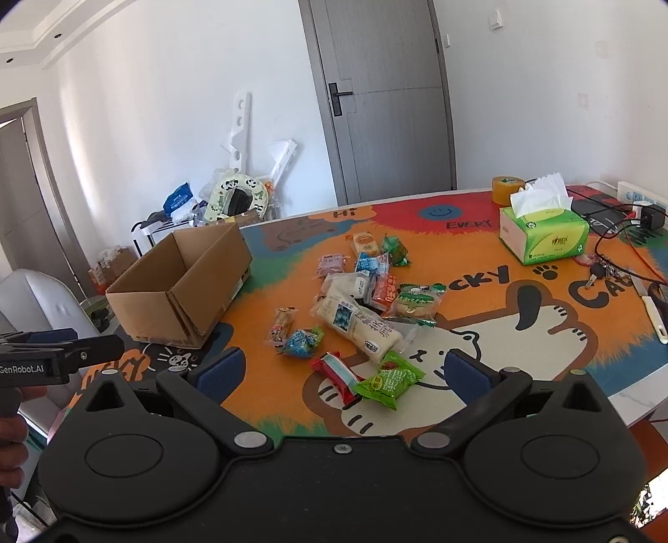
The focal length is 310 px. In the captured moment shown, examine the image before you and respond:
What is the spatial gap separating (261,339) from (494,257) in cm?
36.2

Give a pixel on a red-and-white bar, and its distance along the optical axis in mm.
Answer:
(336, 372), 295 mm

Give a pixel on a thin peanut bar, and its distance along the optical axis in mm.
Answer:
(282, 324), 378 mm

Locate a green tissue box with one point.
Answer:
(543, 240)

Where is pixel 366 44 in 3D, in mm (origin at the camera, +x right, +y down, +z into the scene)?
(144, -1460, 1574)

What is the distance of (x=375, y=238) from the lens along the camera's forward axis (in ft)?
1.866

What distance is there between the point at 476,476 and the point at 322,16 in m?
2.195

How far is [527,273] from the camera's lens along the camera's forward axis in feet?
1.301

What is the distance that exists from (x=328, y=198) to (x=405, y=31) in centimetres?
129.1

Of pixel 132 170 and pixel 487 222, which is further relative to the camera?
pixel 132 170

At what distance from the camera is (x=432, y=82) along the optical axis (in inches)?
66.81

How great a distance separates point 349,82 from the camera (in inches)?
67.31

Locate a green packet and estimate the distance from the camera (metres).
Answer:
(390, 380), 0.264 metres

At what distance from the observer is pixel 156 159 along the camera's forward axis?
1907 millimetres

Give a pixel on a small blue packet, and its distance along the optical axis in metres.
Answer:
(301, 343), 0.338 metres

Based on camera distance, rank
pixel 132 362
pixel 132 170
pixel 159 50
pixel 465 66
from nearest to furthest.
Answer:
pixel 132 362, pixel 465 66, pixel 159 50, pixel 132 170

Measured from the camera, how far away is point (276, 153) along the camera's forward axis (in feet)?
6.173

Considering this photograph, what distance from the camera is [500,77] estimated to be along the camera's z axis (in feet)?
3.424

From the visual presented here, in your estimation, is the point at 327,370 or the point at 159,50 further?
the point at 159,50

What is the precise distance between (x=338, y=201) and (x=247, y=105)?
0.922 m

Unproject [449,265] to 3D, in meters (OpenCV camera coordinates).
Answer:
(0.159, -0.016, 0.452)

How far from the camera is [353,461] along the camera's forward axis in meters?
0.052
